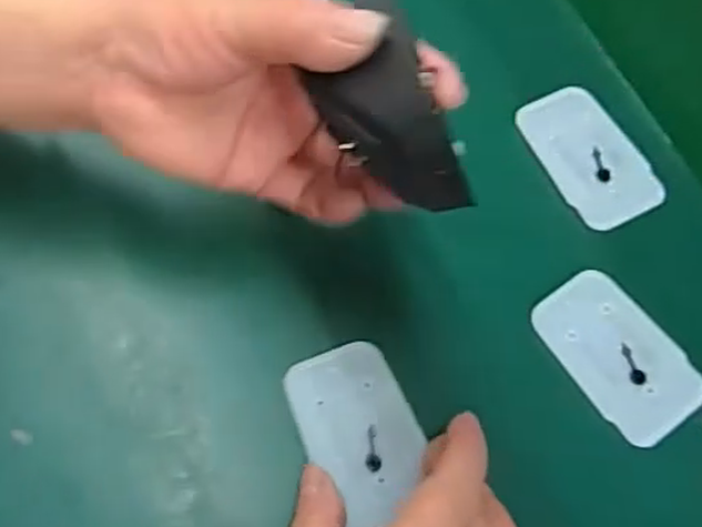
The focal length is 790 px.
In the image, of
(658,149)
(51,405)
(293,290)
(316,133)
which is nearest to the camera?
(316,133)

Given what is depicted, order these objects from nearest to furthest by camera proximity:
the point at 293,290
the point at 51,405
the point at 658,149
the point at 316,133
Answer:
the point at 316,133 < the point at 51,405 < the point at 293,290 < the point at 658,149

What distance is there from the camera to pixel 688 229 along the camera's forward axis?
381 millimetres

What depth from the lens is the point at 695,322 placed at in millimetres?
366

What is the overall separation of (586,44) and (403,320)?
171 millimetres

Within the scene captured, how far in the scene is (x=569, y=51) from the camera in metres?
0.404

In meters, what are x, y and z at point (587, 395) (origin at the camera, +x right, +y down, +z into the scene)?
(0.097, 0.054, 0.348)

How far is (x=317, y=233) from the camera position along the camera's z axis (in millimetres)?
362

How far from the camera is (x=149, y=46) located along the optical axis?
237 millimetres

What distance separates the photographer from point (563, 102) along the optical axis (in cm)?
39.3

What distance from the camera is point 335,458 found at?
0.318 m

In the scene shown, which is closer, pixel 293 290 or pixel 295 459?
pixel 295 459

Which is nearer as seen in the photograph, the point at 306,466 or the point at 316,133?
the point at 316,133

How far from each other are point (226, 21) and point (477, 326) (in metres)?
0.187

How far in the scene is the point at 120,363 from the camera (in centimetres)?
32.4

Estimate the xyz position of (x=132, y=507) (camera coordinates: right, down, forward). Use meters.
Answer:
(-0.085, 0.095, 0.302)

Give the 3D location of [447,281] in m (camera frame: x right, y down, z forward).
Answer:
(0.042, 0.007, 0.360)

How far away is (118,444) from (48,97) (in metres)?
0.140

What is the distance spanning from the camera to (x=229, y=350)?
0.336 meters

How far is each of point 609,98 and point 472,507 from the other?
21.9 centimetres

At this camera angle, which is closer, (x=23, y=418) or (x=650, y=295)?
(x=23, y=418)

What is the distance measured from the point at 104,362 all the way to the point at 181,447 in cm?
4.9

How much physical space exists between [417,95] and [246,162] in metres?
0.086
